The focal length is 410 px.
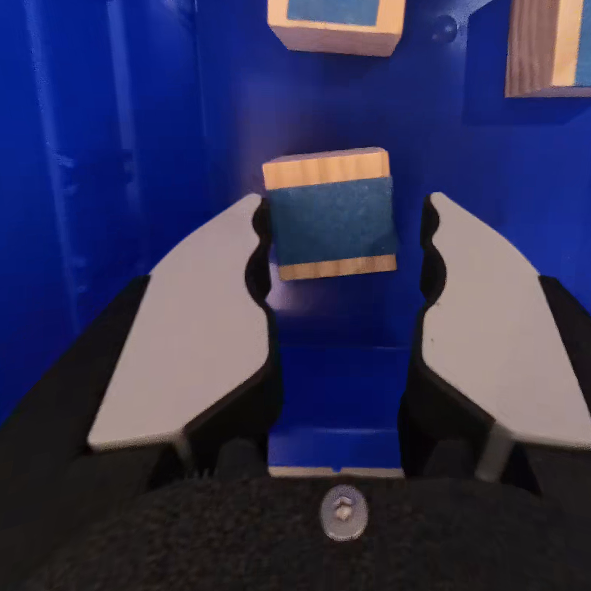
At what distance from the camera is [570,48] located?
9.6cm

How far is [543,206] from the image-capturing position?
150 mm

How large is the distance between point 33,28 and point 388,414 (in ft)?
0.478

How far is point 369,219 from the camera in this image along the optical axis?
124 millimetres

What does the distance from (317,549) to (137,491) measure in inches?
1.02

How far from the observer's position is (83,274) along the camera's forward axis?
0.351ft

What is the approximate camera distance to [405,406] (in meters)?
0.151

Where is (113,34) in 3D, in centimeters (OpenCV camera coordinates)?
(-4.6, -6.9, 10.4)

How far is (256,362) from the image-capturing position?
7.6 centimetres

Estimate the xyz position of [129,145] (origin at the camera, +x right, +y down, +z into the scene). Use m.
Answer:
(-0.045, -0.043, 0.115)

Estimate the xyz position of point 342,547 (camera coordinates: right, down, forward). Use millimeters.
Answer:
(6, 28, 51)

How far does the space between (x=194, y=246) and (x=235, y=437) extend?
1.91 inches

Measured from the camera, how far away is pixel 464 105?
0.459 ft

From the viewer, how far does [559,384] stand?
66 millimetres

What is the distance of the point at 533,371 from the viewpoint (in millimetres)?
68
